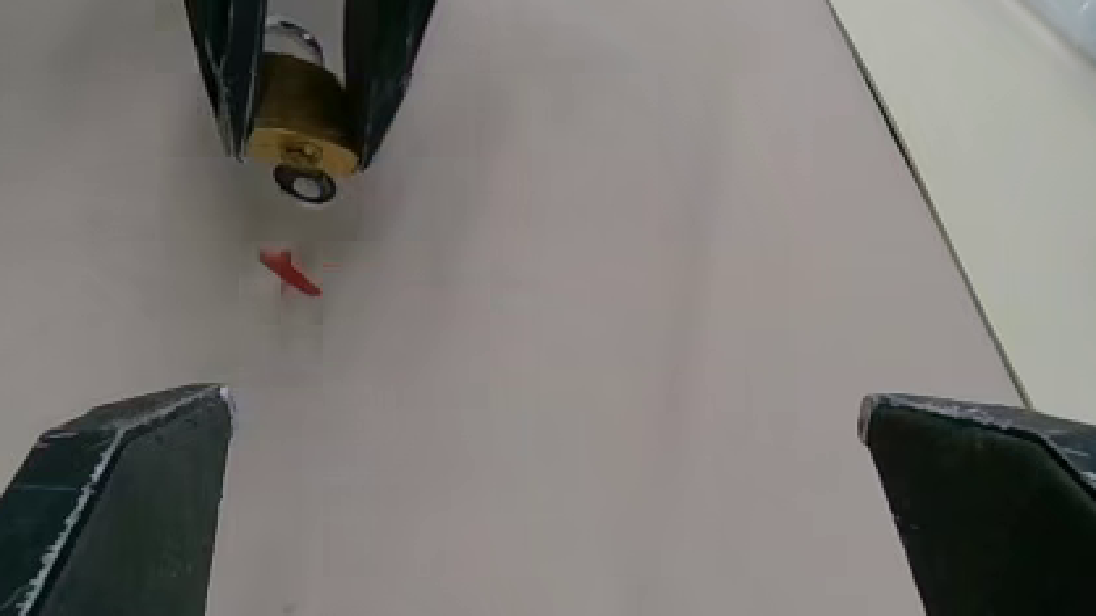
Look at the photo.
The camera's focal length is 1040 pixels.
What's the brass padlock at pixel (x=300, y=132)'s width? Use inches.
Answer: approximately 0.8 inches
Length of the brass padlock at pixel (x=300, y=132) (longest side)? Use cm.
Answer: approximately 2.8 centimetres
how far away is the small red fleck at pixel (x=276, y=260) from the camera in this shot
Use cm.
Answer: approximately 22.7 centimetres
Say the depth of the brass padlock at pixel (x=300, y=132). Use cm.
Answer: approximately 20.1 centimetres
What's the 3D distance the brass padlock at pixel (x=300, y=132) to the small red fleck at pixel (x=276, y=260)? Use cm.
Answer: approximately 3.6 centimetres
